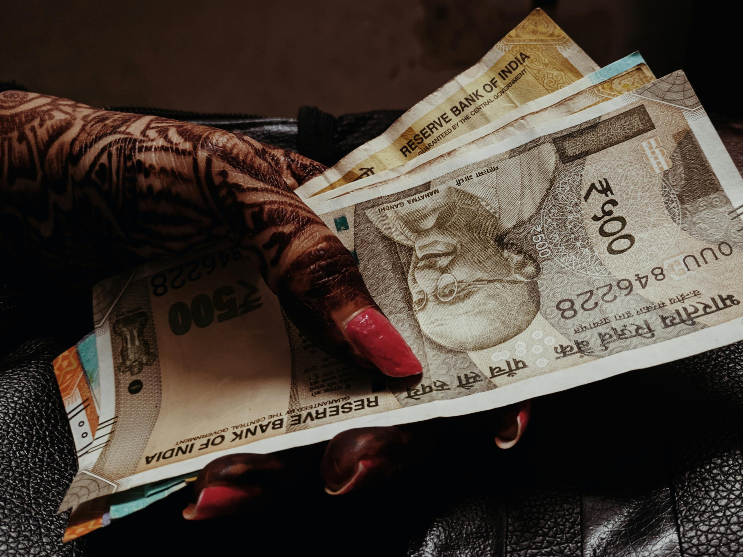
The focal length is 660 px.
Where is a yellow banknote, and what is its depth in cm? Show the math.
Position in the image: (470, 100)
Endpoints: (303, 197), (571, 41)
Size in pixels = √((571 − 303)² + (197 − 41)²) = 310 px
Physical size ≈ 7.5 cm
Distance from the camera = focal length × physical size ÷ size in pixels = 660 × 7.5 ÷ 310 = 16.0 cm
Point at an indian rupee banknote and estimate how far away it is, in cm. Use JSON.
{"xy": [458, 295], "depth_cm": 13.2}
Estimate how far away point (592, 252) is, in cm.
13.1
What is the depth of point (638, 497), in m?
0.107
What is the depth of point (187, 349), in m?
0.132
